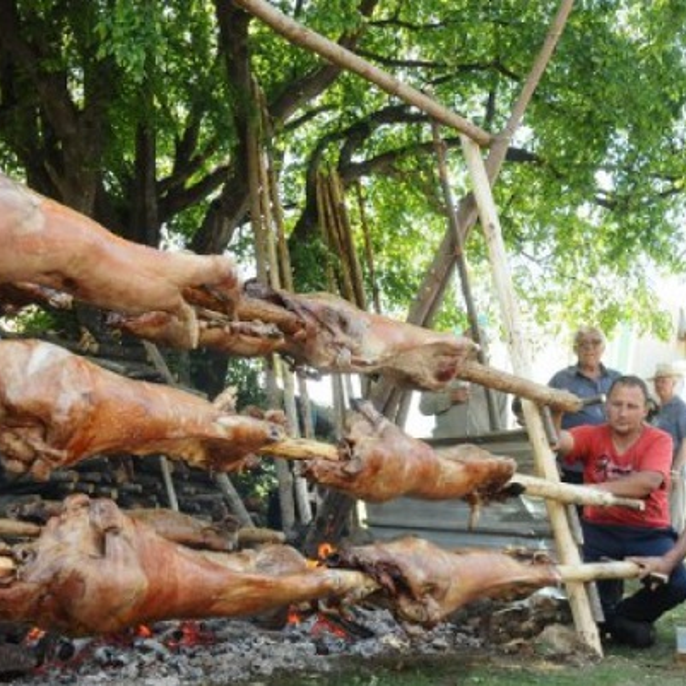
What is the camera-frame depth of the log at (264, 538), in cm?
548.0
